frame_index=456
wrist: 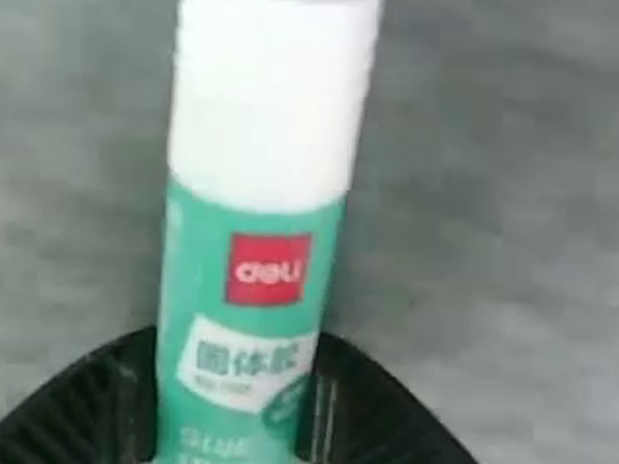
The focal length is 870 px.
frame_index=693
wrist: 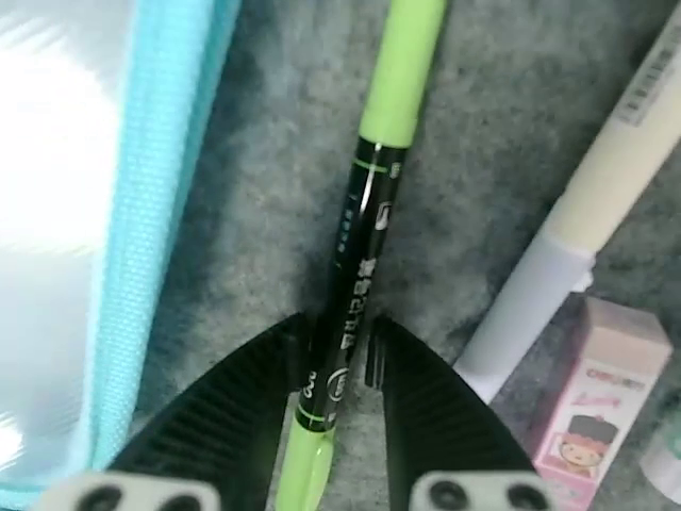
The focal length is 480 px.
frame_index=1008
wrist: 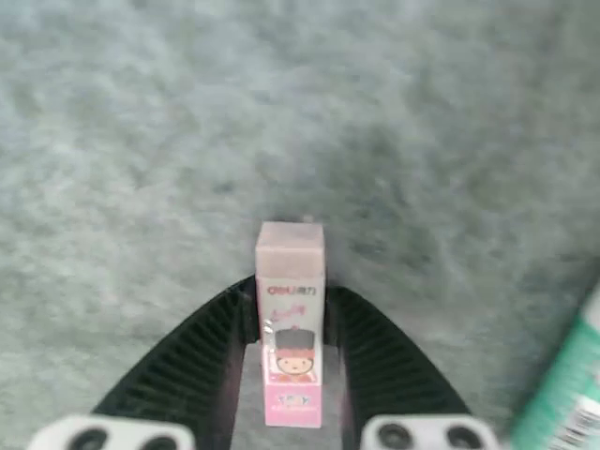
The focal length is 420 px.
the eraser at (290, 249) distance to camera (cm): 11.3
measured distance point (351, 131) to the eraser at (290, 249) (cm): 3.6
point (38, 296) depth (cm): 13.9
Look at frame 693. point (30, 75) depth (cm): 9.2
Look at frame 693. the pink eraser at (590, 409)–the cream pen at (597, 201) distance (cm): 4.8
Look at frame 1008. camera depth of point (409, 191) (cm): 12.1
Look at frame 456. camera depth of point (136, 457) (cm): 11.4
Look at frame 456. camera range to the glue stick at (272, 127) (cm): 8.9
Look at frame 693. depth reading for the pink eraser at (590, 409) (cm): 10.6
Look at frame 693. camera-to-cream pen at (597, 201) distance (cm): 8.8
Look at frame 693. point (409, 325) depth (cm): 11.8
